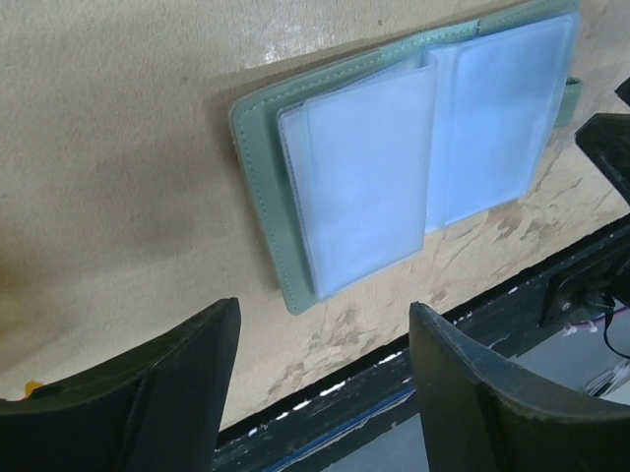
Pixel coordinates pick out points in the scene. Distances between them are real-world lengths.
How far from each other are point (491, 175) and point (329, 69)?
10.9 cm

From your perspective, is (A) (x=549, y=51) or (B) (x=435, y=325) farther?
(A) (x=549, y=51)

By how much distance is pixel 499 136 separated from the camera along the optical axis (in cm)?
19.2

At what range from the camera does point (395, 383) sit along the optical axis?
0.320m

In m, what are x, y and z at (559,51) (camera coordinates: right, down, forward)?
(0.105, -0.080, 0.174)

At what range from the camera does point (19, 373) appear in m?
0.167

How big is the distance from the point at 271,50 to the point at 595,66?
0.584ft

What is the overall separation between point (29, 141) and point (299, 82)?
0.079 m

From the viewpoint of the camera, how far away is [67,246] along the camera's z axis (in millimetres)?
144

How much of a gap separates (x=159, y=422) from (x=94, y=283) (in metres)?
0.089

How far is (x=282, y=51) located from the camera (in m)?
0.136

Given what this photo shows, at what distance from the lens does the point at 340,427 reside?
320mm

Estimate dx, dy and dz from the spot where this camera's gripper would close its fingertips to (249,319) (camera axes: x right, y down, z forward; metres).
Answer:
(-0.034, 0.015, 0.059)

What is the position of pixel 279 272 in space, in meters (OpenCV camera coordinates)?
(-0.014, 0.015, 0.176)

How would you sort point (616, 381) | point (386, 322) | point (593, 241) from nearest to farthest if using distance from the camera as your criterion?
point (386, 322), point (593, 241), point (616, 381)

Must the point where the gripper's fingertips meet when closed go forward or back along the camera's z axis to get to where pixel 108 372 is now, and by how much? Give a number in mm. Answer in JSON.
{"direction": "back", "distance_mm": 64}

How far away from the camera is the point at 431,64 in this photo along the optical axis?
15.5 cm

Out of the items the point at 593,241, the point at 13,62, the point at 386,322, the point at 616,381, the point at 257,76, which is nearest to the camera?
the point at 13,62

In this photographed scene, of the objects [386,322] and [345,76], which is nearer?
[345,76]

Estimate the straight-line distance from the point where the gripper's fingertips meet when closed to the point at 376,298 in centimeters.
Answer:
10.5

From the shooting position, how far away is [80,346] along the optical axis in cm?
17.2

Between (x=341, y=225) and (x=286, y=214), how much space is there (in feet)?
0.091

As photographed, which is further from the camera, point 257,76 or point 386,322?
point 386,322

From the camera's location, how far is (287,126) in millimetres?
137

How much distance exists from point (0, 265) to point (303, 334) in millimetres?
142

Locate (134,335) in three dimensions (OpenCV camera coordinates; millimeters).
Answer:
(-75, 42, 181)

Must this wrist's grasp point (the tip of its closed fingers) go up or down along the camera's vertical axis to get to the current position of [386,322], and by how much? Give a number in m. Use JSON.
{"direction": "down", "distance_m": 0.029}
